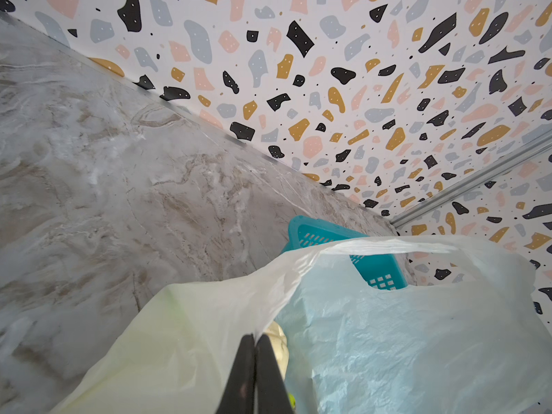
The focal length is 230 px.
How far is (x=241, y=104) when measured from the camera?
478mm

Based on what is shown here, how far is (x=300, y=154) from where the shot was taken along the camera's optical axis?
602mm

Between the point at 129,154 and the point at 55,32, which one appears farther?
the point at 55,32

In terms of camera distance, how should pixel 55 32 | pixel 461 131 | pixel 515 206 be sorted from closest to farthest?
pixel 55 32 < pixel 461 131 < pixel 515 206

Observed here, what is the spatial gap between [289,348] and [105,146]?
1.063 ft

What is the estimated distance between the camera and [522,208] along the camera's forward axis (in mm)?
672

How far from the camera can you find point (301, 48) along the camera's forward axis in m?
0.42

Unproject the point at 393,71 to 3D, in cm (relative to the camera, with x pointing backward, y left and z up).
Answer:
(-47.8, -22.2, 24.1)

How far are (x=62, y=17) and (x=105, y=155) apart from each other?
0.22 meters

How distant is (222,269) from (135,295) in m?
0.11

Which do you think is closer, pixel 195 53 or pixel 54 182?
pixel 54 182

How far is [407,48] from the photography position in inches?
17.68

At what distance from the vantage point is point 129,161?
306 mm

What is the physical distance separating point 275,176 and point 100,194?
13.24 inches

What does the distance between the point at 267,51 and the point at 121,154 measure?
288 millimetres

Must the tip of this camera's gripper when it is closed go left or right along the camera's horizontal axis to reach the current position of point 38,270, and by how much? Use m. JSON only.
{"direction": "left", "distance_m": 0.209}

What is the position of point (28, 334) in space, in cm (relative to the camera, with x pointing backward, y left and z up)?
(-16.9, 20.4, -9.8)

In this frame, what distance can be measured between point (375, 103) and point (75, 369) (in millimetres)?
615

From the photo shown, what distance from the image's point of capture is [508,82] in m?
0.53

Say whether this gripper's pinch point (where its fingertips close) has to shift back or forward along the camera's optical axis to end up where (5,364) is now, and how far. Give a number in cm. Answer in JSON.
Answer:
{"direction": "forward", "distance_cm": 6.3}

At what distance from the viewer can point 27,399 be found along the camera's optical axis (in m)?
0.15

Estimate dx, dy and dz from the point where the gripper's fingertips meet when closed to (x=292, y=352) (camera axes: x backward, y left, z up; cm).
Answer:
(-13.4, -2.3, -7.9)

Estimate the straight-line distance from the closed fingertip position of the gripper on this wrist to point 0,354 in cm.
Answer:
21.8

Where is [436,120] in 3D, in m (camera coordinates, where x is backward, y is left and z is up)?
(-0.580, -0.368, 0.186)

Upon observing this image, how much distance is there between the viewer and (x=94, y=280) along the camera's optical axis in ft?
0.71

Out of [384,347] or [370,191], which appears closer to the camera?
[384,347]

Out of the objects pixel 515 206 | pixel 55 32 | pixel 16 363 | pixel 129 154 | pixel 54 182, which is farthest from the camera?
pixel 515 206
